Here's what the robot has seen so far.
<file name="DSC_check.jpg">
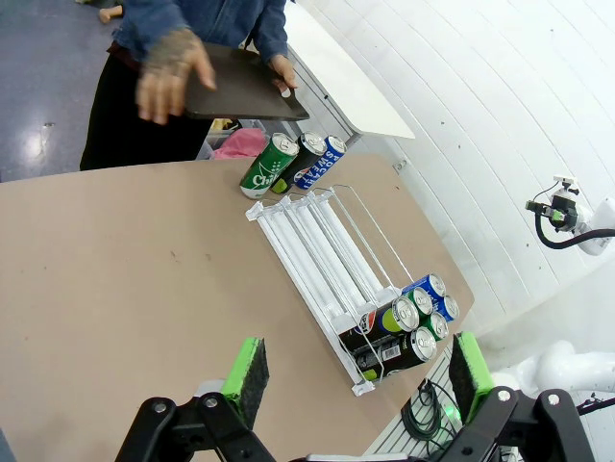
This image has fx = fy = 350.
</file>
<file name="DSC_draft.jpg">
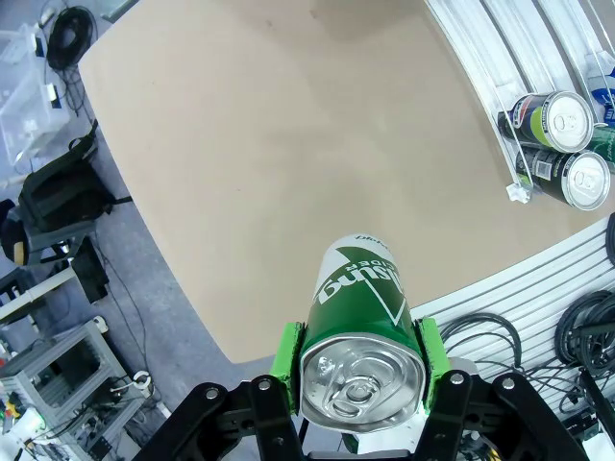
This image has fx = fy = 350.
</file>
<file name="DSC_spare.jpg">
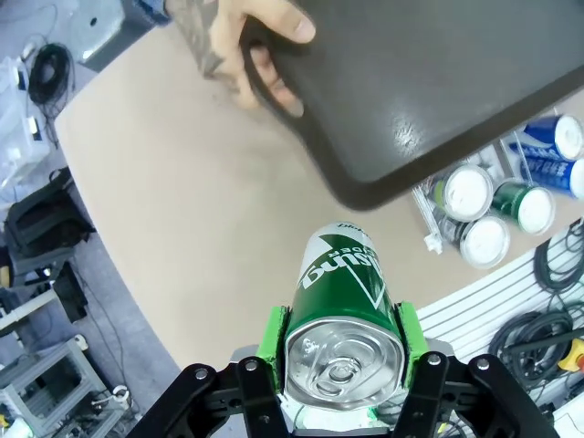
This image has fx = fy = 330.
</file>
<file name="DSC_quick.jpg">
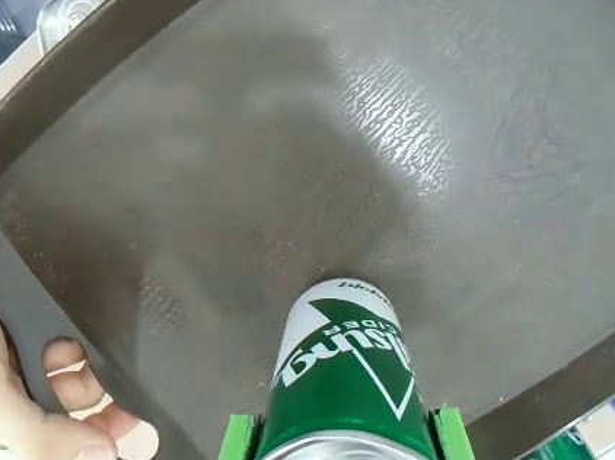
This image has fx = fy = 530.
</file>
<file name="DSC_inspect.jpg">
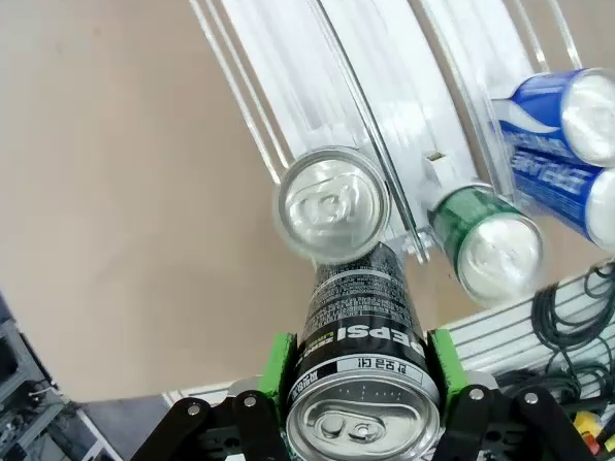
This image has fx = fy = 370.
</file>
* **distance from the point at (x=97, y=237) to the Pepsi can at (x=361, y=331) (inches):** 14.0
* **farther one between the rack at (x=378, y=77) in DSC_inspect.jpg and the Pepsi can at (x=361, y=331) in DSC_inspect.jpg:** rack
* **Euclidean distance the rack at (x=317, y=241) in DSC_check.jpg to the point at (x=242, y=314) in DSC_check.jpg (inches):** 9.4
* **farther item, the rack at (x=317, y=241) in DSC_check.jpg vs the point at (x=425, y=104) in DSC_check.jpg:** point at (x=425, y=104) in DSC_check.jpg
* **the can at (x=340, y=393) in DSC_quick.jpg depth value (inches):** 4.9
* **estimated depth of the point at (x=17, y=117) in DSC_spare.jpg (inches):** 54.6
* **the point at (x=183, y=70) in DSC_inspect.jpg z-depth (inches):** 11.9
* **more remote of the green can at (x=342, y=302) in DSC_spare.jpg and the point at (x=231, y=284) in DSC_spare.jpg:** point at (x=231, y=284) in DSC_spare.jpg
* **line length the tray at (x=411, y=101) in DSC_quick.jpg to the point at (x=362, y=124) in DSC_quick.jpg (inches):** 1.0
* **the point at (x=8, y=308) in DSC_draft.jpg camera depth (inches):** 49.1
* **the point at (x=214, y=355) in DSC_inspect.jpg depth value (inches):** 15.6
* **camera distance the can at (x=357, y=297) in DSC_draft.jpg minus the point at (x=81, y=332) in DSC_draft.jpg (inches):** -59.1
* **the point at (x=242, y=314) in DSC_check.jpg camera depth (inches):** 20.1
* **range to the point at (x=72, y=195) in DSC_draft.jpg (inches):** 51.1
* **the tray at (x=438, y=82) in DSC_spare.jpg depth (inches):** 10.8
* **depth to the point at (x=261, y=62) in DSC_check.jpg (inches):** 34.5
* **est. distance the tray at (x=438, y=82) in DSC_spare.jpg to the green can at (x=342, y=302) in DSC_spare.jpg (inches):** 10.0
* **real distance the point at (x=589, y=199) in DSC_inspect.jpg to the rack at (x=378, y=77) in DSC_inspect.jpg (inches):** 7.2
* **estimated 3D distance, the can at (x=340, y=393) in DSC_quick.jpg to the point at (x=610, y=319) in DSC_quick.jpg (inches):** 8.1
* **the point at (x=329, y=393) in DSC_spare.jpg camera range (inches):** 4.5
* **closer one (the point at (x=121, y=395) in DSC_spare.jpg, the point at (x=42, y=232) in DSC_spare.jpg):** point at (x=42, y=232) in DSC_spare.jpg
